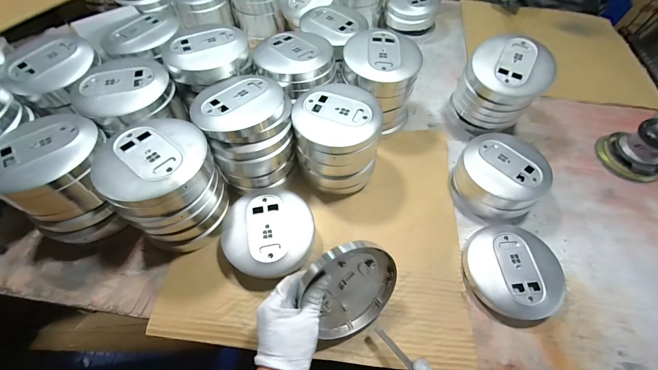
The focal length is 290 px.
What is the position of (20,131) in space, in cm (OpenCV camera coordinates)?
(-42.4, -7.4, 39.9)

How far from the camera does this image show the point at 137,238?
1.522 ft

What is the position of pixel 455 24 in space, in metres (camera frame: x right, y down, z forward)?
(0.358, -0.454, 0.818)

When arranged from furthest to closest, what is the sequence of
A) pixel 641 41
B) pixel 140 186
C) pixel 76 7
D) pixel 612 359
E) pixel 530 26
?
pixel 641 41, pixel 530 26, pixel 76 7, pixel 612 359, pixel 140 186

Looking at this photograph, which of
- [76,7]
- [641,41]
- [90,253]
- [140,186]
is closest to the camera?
[140,186]

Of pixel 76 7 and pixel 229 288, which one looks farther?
pixel 76 7

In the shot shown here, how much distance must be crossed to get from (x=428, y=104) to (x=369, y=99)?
10.47 inches

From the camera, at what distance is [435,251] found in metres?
0.47

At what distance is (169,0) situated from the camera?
2.215 ft

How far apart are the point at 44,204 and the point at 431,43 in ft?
2.83

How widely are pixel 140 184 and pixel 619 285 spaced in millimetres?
691

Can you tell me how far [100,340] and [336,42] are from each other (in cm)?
85.4

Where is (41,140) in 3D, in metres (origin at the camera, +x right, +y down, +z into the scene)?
(-0.371, -0.058, 0.375)

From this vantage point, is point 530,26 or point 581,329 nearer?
point 581,329

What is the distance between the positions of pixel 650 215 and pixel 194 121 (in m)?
0.77

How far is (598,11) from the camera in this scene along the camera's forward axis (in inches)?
37.16

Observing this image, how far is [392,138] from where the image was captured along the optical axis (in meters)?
0.59

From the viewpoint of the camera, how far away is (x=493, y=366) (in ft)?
1.27

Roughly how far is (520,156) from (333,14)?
0.43 m

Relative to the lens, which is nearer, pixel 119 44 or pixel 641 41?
pixel 119 44

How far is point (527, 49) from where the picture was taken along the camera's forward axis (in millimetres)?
502

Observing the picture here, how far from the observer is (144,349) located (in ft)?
2.30

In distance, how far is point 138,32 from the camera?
1.675 ft
